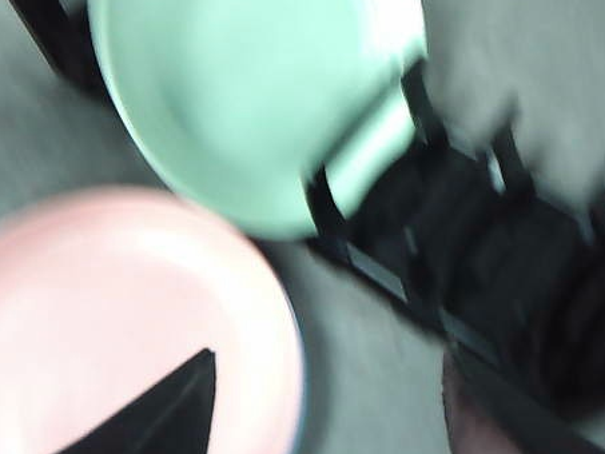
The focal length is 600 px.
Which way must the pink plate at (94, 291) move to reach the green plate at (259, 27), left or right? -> Right
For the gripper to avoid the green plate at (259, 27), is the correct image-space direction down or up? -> Down
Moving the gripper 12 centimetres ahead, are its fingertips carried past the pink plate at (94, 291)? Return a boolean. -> False
